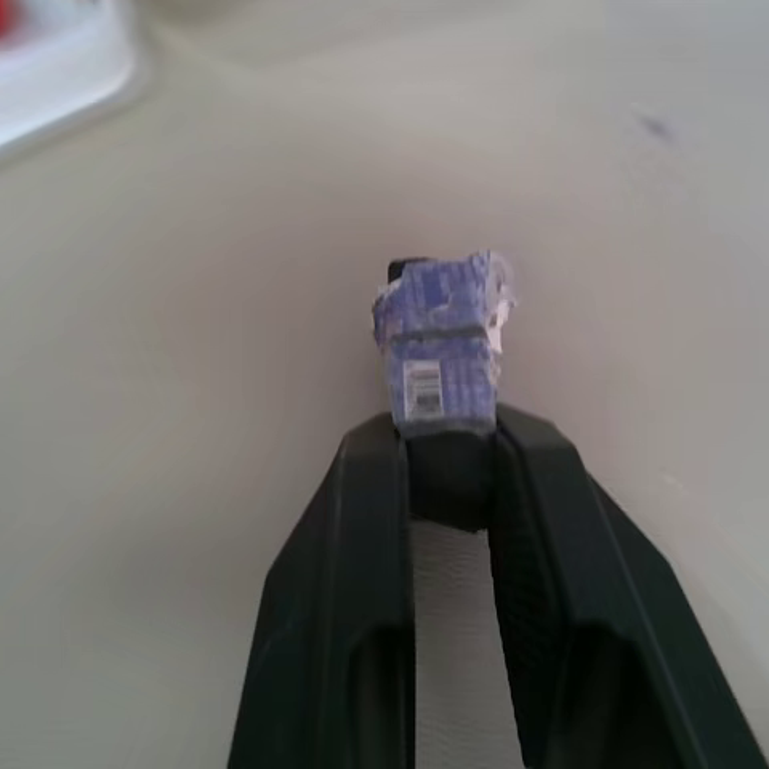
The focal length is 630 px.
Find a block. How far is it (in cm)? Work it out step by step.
Pixel: (441, 345)
Opposite edges: (379, 347), (501, 342)
Size in the image = sqrt((501 - 379)^2 + (347 - 342)^2) = 122 px
True size: about 1.8 cm
Depth = focal length * true size / size in the image = 630 * 1.8 / 122 = 9.3 cm
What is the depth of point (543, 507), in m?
0.068
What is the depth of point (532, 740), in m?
0.069
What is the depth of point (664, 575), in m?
0.064
